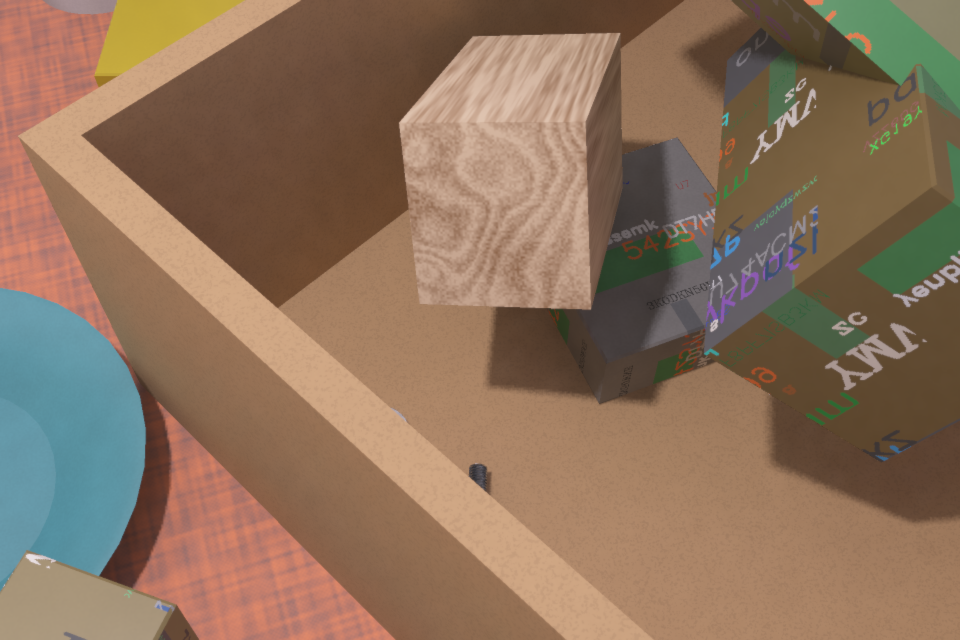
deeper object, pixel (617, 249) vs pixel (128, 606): Pixel (617, 249).
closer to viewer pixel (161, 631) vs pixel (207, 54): Pixel (161, 631).
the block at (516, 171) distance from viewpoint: 28.6 centimeters.
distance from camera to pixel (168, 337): 29.3 centimeters.
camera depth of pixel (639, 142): 43.5 centimeters.
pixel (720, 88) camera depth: 45.2 centimeters.
